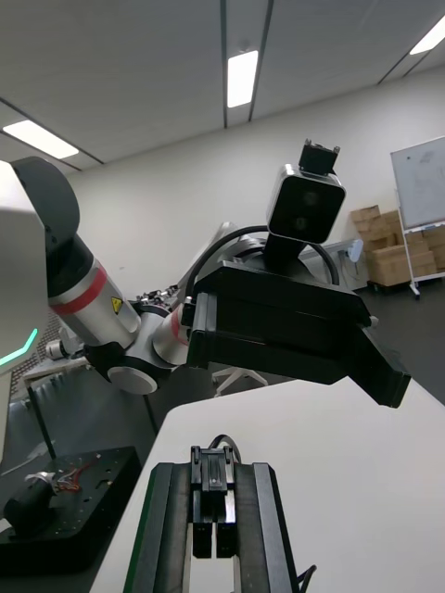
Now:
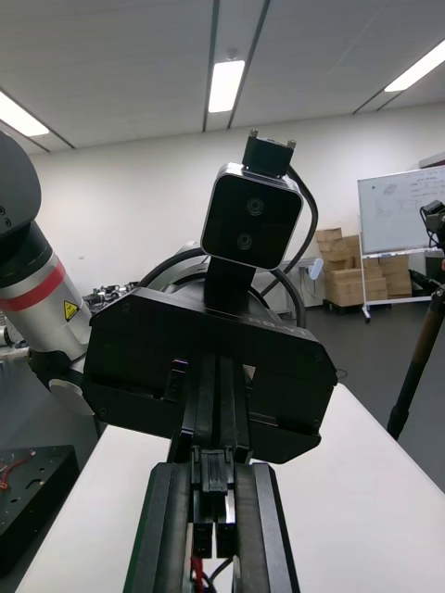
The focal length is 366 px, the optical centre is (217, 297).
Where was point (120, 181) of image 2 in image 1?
[150, 188]
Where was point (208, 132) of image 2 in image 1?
[229, 127]
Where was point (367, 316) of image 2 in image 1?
[416, 293]
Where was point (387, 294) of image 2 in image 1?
[435, 267]
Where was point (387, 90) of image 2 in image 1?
[412, 53]
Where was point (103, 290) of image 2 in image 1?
[146, 296]
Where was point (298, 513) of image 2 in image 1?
[356, 492]
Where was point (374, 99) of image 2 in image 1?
[399, 65]
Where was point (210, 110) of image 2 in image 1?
[229, 105]
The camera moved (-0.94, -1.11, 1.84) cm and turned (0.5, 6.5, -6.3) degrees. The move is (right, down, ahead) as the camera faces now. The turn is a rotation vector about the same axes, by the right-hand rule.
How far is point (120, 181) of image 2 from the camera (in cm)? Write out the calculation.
Same point in image 1: (150, 188)
Lens distortion: small
With the camera's turn undone = (150, 188) rotated by (-0.5, -6.5, 6.3) degrees = (119, 180)
Shift in x = 119 - 120 = -1 px, too small to triangulate
Depth by eye ≈ 475.6 cm
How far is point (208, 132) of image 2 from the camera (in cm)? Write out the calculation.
Same point in image 1: (229, 127)
Lens distortion: small
With the camera's turn undone = (229, 127) rotated by (-0.5, -6.5, 6.3) degrees = (206, 131)
Shift in x = 206 - 208 = -2 px, too small to triangulate
Depth by eye ≈ 475.5 cm
